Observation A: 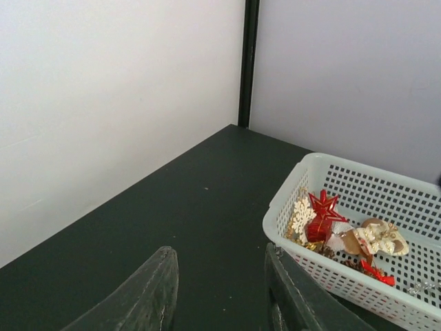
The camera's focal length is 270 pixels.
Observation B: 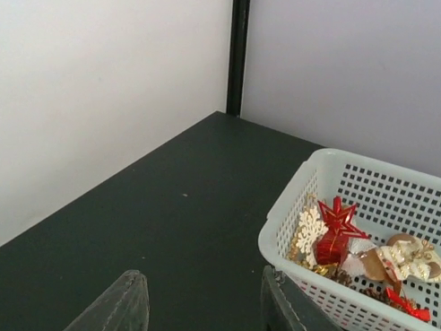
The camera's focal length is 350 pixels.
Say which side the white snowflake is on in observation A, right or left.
right
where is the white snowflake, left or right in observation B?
right
